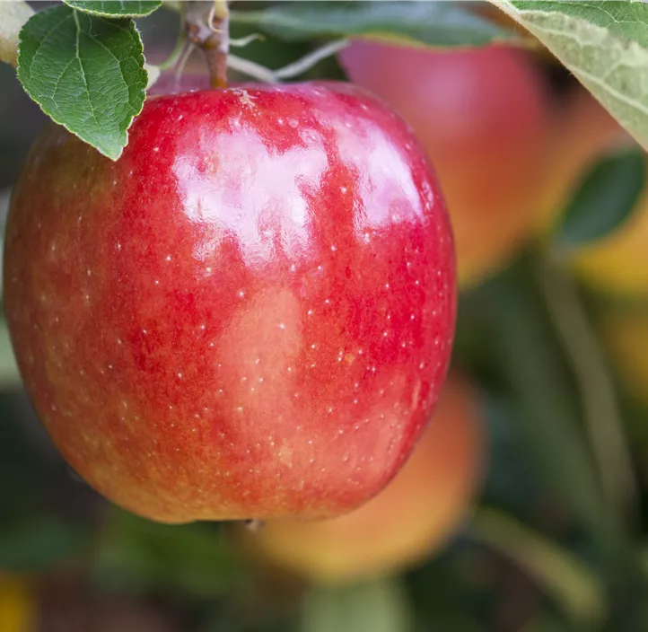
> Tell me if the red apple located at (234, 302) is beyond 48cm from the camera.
nope
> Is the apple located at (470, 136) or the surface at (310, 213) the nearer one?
Pretty sure it's the surface at (310, 213).
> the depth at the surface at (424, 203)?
Its depth is about 25.9cm.
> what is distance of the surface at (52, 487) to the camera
It's about 51.0cm away.
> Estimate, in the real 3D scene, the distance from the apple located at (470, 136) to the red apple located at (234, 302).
About 16.9cm.
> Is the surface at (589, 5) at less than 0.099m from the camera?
nope
